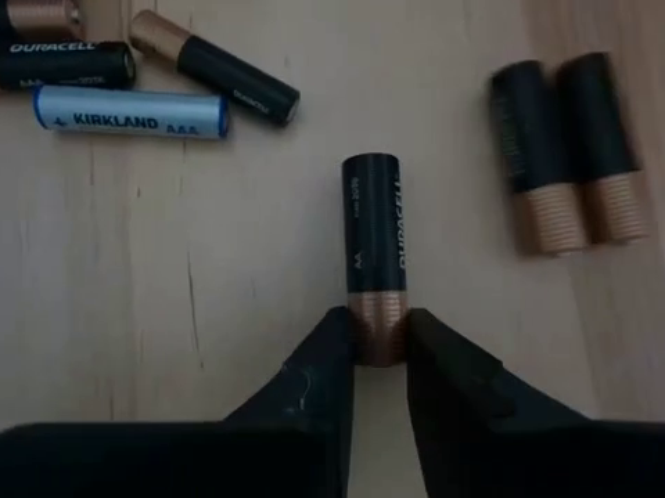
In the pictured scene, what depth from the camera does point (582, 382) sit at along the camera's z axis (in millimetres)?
105

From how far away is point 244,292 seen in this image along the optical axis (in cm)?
9.8

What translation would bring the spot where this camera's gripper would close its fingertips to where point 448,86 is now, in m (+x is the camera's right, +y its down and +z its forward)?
(0.019, -0.059, 0.002)

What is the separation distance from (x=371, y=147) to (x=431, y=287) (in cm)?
3.6

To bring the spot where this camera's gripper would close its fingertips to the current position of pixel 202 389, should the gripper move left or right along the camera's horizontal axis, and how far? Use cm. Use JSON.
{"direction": "left", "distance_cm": 3.7}

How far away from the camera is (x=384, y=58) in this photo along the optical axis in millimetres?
110

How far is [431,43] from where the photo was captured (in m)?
0.112

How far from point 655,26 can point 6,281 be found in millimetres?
169

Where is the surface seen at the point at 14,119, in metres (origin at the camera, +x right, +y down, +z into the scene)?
(-0.072, -0.029, 0.101)

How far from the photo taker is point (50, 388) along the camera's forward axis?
93mm

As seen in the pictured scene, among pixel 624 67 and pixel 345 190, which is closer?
pixel 345 190

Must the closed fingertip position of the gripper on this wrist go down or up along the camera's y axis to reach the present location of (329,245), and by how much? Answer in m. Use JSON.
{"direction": "up", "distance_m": 0.020}

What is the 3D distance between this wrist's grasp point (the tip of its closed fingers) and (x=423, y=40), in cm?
7.2

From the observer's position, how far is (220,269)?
3.85 inches

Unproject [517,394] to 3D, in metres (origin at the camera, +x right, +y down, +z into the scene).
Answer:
(0.027, 0.021, 0.065)

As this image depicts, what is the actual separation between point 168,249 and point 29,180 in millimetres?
35

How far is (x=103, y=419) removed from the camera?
0.093 meters

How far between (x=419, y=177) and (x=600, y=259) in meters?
0.048

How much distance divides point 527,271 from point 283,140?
2.54 inches

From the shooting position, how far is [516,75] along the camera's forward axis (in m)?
0.099

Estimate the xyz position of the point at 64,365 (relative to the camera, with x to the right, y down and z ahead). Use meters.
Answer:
(-0.056, 0.025, 0.094)

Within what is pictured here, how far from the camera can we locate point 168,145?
101mm

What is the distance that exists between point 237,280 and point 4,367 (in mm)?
53
